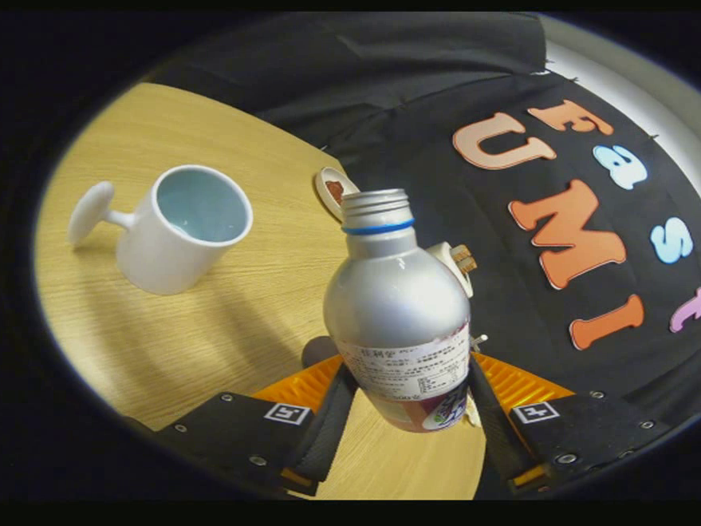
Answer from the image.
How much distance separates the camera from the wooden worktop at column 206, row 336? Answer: 7.9 inches.
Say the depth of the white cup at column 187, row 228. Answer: 7.8 inches.
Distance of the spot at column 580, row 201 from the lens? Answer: 20.4 inches.
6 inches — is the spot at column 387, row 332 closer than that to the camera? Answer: Yes.
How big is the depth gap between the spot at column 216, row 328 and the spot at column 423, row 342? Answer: 4.9 inches.
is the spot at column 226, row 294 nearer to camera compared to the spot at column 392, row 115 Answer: Yes.
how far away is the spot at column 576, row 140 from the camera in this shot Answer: 19.6 inches.
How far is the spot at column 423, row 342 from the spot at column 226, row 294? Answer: 8.6 inches.
